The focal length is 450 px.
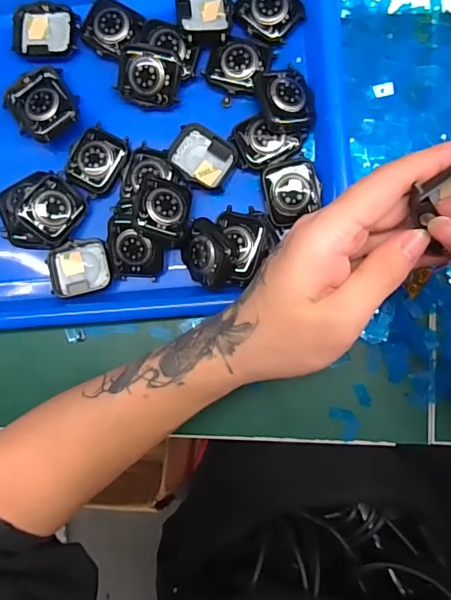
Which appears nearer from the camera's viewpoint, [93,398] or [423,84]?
[93,398]

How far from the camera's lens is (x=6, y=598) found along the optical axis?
0.820 feet

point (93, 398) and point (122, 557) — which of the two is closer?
point (93, 398)

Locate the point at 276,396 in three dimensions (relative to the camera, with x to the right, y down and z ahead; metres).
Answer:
(0.035, 0.067, 0.314)

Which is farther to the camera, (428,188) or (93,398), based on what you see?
(93,398)

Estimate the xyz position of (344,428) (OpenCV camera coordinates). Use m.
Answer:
(0.083, 0.089, 0.311)

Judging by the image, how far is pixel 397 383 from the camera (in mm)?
311

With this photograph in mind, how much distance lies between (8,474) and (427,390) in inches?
10.79

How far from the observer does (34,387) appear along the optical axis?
356mm

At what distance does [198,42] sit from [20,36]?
0.130 m

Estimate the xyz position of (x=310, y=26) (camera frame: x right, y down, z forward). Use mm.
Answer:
(59, -188, 309)

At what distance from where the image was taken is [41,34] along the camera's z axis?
329mm

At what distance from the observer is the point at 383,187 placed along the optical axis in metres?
0.195

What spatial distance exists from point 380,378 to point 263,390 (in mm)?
81

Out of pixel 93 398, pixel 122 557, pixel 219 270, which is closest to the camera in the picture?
pixel 93 398

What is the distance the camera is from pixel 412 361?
310 millimetres

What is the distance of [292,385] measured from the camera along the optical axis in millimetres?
315

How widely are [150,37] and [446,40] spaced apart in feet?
0.675

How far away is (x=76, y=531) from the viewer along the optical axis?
103.9cm

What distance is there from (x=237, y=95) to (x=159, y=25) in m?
0.072

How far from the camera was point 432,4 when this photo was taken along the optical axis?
0.313m

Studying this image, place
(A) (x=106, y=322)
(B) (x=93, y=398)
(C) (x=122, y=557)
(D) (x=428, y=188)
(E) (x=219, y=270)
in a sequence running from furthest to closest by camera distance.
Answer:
(C) (x=122, y=557) > (A) (x=106, y=322) > (E) (x=219, y=270) > (B) (x=93, y=398) > (D) (x=428, y=188)

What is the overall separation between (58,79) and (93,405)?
0.231 metres
